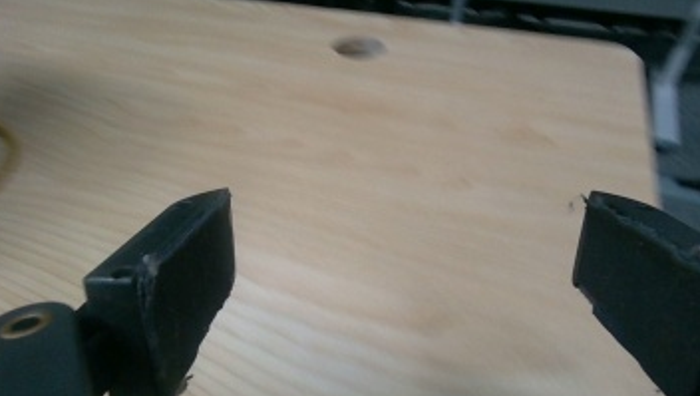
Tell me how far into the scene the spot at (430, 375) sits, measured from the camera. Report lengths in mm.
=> 184
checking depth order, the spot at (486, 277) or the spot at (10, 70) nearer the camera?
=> spot at (486, 277)
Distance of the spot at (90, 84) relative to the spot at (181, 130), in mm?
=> 135
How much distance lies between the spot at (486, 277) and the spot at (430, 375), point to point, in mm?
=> 61
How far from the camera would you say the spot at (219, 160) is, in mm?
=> 302
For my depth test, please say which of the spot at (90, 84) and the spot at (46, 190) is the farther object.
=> spot at (90, 84)
